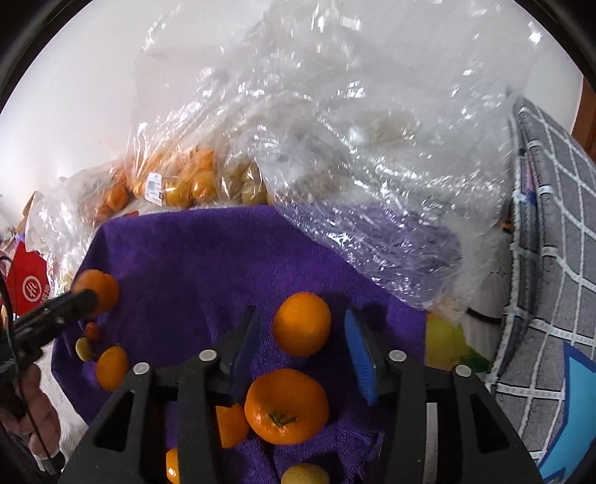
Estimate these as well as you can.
Prompt: Give the depth of the point at (397, 117) relative to the camera. In metres, please.
Response: 0.11 m or so.

Prompt: Say how far the point at (265, 128) is from the point at (340, 322). In metres, please.
Response: Around 0.15 m.

Prompt: How far from the camera would you say the point at (367, 341) is, in metres?
Response: Around 0.09 m.

Prompt: i need the depth for the point at (330, 284)
In metres, please.
Response: Close to 0.14 m.

Prompt: Is the point at (265, 128) further back in the scene than the point at (426, 282)? Answer yes or no.
Response: Yes.

Prompt: Work out how far the point at (340, 322) is from the camera's viewpoint. In metres, please.
Response: Close to 0.13 m.

